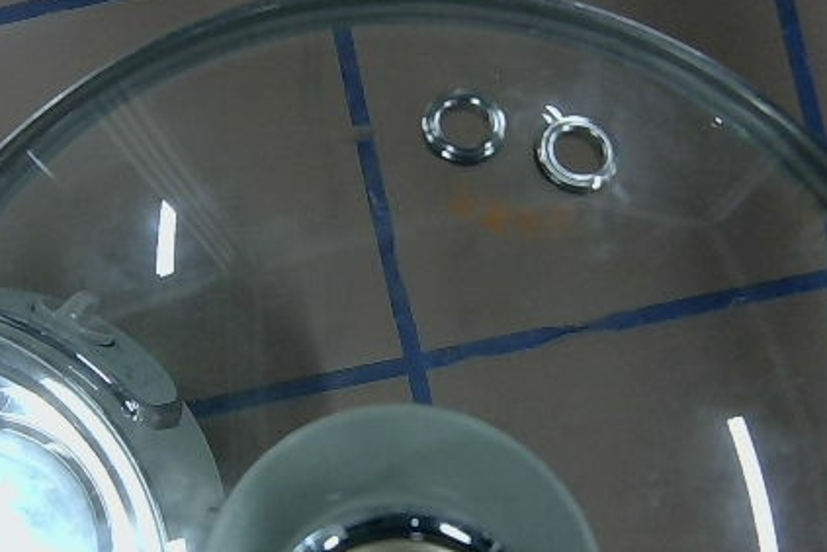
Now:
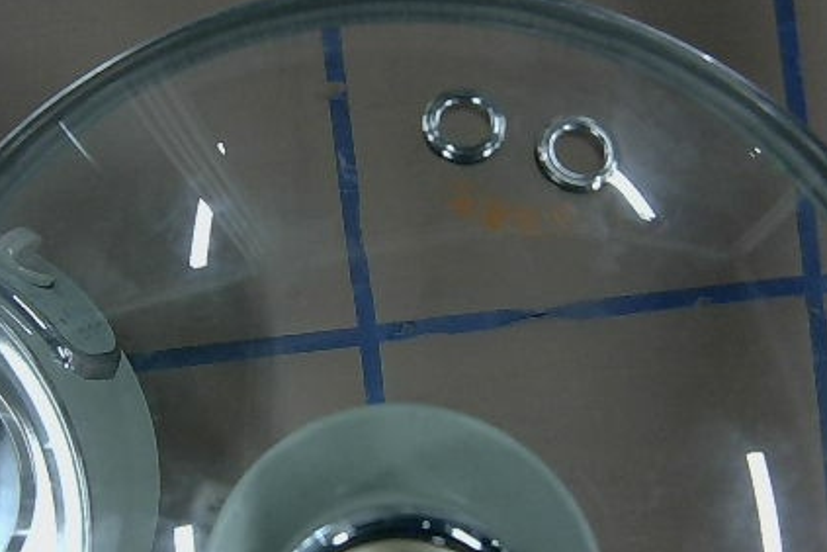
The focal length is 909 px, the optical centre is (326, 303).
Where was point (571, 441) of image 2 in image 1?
[622, 449]
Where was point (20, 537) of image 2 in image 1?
out of view
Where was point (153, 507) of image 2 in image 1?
hidden
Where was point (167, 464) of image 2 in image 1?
hidden
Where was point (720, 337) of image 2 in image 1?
[757, 335]
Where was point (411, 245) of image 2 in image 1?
[447, 274]
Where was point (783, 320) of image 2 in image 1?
[817, 312]
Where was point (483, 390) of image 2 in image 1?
[531, 407]
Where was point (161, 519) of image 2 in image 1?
out of view
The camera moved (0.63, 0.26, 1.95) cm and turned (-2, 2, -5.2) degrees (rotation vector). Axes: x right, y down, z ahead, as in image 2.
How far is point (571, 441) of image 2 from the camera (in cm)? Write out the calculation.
In image 1: (622, 449)
Lens distortion: small
Corrected for the turn = (622, 449) rotated by (2, -2, 5.2) degrees = (573, 440)
Disparity in x = 573 − 571 = 2 px, too small to triangulate
Depth ≈ 47.5 cm
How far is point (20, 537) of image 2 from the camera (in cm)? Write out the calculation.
In image 1: out of view, so can't triangulate
Depth ≈ 36.2 cm
